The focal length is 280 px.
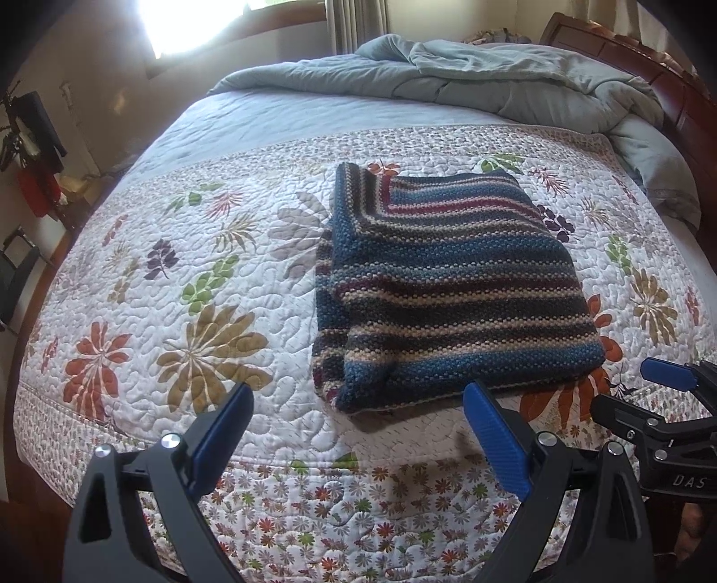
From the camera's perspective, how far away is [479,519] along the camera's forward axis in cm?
16.4

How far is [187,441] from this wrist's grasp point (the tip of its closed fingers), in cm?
8.3

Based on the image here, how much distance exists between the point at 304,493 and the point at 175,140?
1.12 meters

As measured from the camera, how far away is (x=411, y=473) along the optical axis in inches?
7.80

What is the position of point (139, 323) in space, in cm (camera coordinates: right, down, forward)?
(-29.6, 2.4, 28.5)

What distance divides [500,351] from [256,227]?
34.6 cm

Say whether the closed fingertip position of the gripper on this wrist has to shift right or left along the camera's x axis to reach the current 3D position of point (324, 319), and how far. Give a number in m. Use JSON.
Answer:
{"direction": "left", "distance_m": 0.027}

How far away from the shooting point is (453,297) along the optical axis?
0.20 m

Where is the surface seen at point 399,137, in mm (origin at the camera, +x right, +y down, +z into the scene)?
(90, -366, 515)

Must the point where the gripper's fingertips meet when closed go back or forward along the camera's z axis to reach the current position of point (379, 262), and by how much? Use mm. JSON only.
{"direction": "forward", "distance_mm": 75}

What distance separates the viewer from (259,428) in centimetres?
22.3

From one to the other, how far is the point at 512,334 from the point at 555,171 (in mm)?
459

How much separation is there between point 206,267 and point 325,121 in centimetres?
55.5

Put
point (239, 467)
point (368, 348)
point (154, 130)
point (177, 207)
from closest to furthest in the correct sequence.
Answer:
point (368, 348) < point (239, 467) < point (177, 207) < point (154, 130)

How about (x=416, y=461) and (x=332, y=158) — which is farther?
(x=332, y=158)

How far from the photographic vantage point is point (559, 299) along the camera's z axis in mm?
191

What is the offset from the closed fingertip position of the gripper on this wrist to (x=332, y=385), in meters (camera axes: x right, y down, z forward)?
(-0.018, 0.024, 0.063)

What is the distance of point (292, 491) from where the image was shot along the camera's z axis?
7.55 inches

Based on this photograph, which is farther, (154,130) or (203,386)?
(154,130)

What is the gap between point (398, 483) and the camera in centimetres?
19.4

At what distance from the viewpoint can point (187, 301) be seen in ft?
0.99

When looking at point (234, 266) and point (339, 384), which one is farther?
point (234, 266)

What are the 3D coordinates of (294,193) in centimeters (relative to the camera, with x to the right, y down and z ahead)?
(-10.3, -18.1, 41.1)

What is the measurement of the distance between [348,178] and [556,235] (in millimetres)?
301

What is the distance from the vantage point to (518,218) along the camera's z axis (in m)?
0.23

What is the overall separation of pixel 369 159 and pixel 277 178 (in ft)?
0.57

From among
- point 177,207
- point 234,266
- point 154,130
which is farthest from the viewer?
point 154,130
